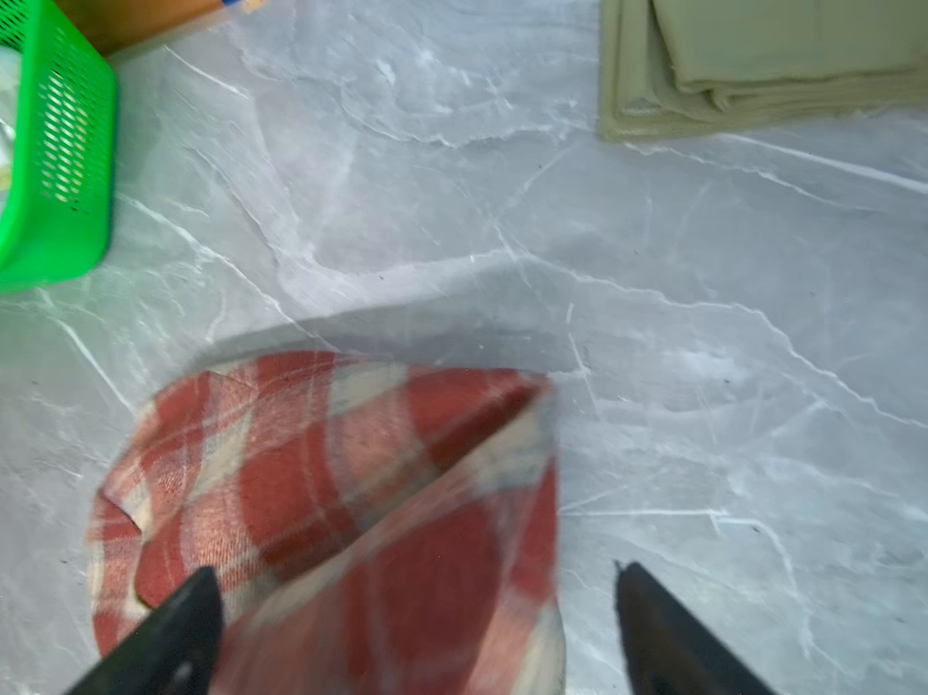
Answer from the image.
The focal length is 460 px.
side shift to align with the olive-green skirt at 838,26 (centimetres; count right as positive):
+22.8
Hand cam up/down from the gripper axis for the olive-green skirt at 838,26:
up
camera depth of the olive-green skirt at 838,26 (centimetres):
24.3
